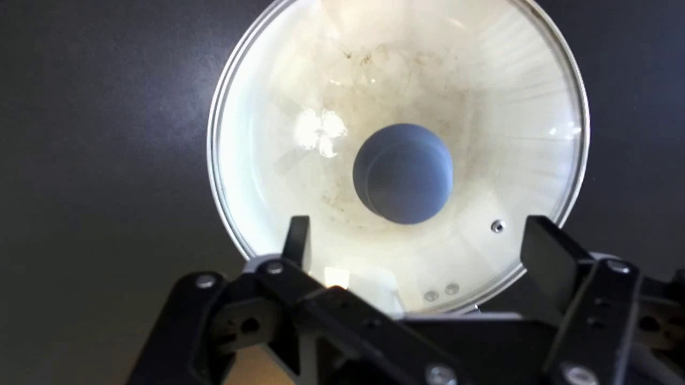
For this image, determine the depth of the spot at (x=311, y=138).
The depth is 35.1 cm.
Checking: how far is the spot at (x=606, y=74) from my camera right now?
That's 34.3 cm.
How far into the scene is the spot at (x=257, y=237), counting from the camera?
It's about 31.0 cm away.
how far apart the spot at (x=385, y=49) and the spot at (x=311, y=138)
Around 9.8 cm, point to point.
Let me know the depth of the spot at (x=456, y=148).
About 35.6 cm from the camera.
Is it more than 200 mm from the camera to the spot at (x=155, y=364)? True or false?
False.
